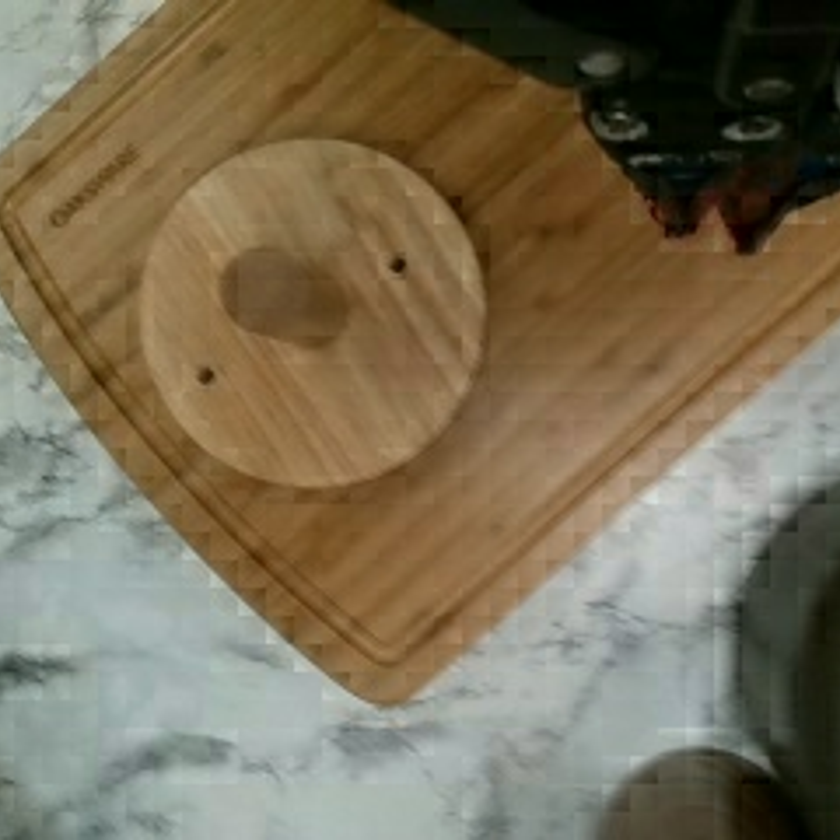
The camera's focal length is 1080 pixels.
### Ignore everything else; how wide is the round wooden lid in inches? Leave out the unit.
5.6

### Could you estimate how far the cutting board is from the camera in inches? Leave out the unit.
17.9

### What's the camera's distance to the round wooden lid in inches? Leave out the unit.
15.0

